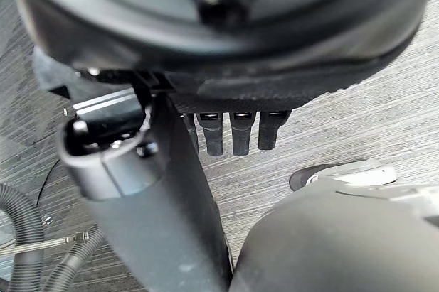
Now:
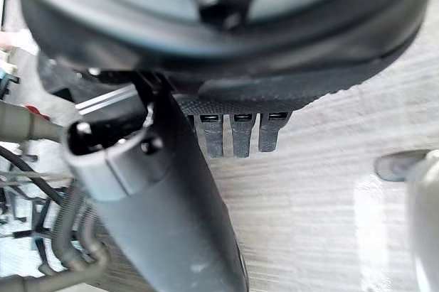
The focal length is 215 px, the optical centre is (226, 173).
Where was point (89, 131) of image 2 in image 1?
on the gripper
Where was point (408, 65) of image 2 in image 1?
hidden
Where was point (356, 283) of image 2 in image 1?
hidden
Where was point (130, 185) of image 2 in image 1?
moved
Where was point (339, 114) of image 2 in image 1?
[314, 120]
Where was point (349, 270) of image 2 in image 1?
hidden
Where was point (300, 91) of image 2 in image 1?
on the gripper
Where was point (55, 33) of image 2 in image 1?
on the gripper
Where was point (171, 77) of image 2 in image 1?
on the gripper
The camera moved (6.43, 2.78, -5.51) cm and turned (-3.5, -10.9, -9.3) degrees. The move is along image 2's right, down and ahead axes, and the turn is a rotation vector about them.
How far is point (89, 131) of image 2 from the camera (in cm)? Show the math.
Same point in image 1: it moves with the camera, so can't triangulate
Depth ≈ 5.7 cm
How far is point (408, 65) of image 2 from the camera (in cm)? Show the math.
Same point in image 1: hidden, so can't triangulate
Depth ≈ 48.6 cm
